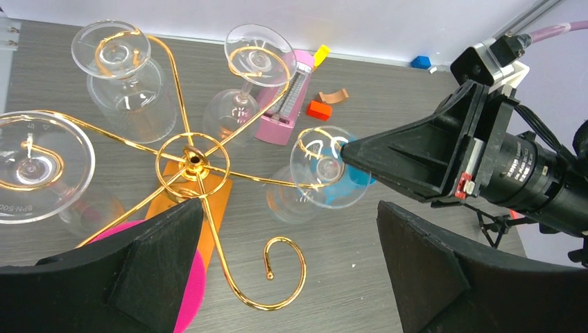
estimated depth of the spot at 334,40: 0.760m
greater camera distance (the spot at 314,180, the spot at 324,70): The spot at 324,70
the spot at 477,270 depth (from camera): 0.068m
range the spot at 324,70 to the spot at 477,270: 0.737m
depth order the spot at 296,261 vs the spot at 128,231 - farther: The spot at 296,261
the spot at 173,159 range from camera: 0.238m
